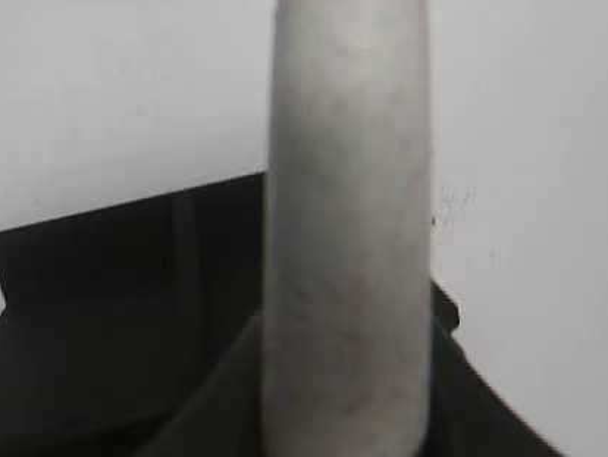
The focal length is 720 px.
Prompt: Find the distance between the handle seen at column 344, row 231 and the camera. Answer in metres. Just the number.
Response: 0.084

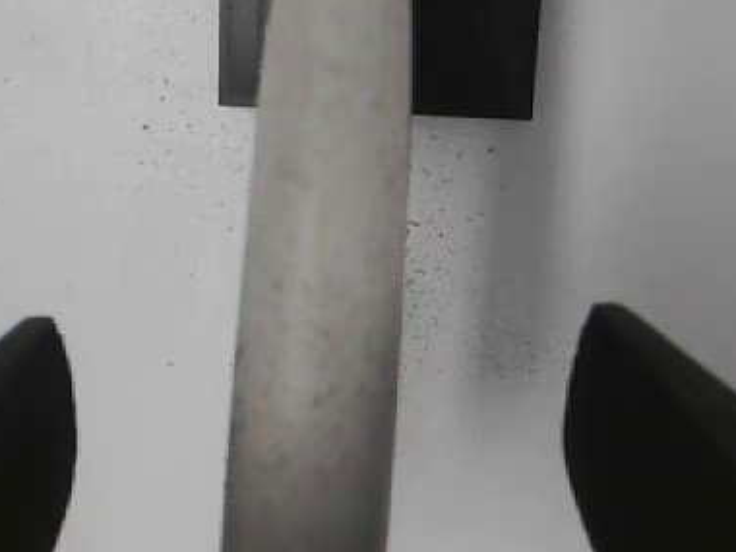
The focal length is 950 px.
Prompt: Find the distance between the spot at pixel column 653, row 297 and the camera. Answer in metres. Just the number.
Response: 0.246

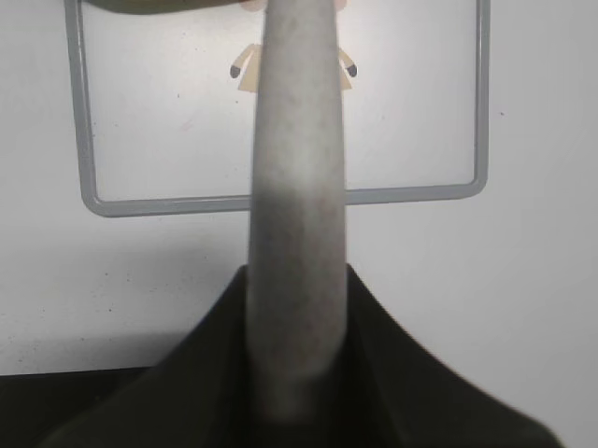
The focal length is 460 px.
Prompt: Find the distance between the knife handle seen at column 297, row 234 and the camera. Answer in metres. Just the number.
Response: 0.084

